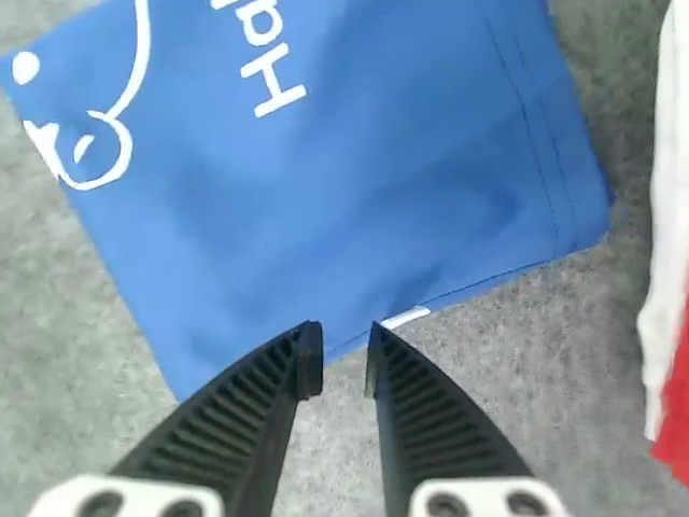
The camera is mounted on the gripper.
1. Using depth, how far is the spot at (x=184, y=64) from the spot at (x=46, y=285)? Use centimetres.
The distance is about 11.6 centimeters.
2. Tell me the distance from the camera to the spot at (x=46, y=285). Use centimetres.
Depth: 20.9 centimeters.
3. How far does the spot at (x=184, y=64) lie from the point of view of this shot? Use centimetres.
It's 16.3 centimeters away.
4. What's the distance between the spot at (x=141, y=201) and the spot at (x=140, y=55)? Use centimetres.
My estimate is 4.9 centimeters.
5. Kindly provide the distance between the spot at (x=158, y=484) and the spot at (x=568, y=65). Use centimetres.
~17.5 centimeters
